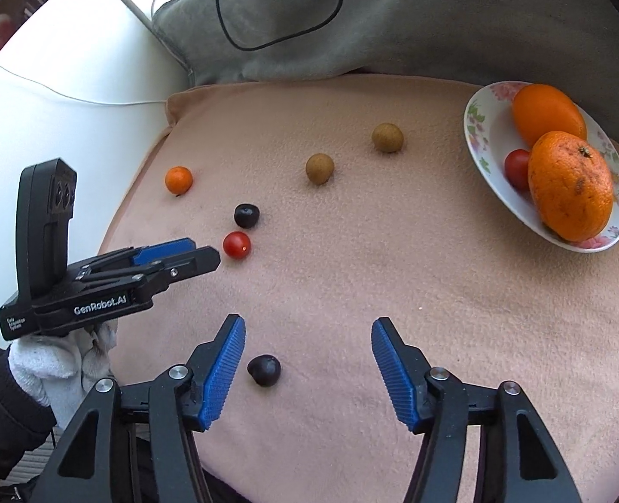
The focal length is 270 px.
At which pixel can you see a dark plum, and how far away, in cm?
(264, 370), 16.7 cm

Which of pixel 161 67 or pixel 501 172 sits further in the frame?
pixel 161 67

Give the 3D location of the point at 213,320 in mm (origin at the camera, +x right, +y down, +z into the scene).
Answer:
(-85, 61, 218)

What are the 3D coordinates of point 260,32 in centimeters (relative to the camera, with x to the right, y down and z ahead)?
(-5.7, -26.2, 23.2)

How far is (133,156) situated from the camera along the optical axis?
356 mm

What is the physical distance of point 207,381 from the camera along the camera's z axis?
70 millimetres

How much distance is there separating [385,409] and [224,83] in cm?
46.4

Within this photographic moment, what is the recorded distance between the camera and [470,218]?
171 millimetres

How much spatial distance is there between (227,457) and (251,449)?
29 mm

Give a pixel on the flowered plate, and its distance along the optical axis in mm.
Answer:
(482, 123), 169 mm

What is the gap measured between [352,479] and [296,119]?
1.125 feet

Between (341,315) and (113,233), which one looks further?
(113,233)

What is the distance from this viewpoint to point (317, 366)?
17.2 cm

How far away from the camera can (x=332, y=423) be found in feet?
0.50

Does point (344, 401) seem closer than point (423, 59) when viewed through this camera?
Yes

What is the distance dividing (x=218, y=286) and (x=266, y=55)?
0.30 metres

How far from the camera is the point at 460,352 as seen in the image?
0.466 feet

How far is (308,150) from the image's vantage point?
0.25m

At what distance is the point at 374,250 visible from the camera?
191mm
